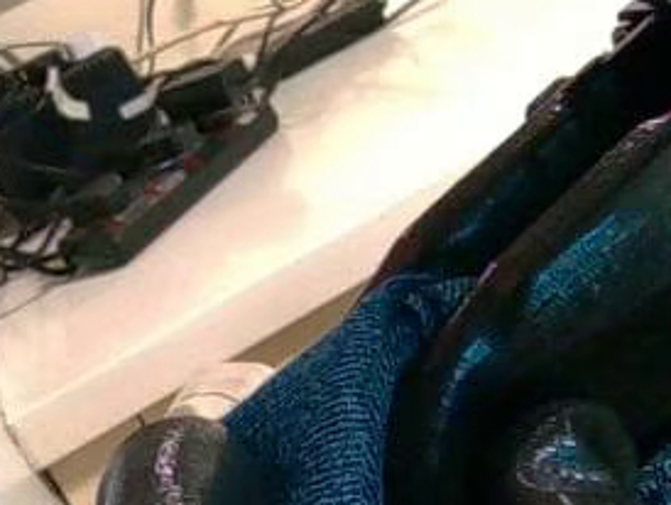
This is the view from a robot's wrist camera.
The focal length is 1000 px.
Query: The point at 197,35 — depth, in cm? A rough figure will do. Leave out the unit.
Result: 94
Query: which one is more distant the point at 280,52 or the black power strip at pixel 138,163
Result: point at 280,52
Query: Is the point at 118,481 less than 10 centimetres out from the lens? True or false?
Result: true
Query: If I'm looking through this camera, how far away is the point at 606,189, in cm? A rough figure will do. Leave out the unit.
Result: 11
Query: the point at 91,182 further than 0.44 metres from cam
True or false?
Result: true
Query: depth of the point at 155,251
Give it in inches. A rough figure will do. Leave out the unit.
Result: 27
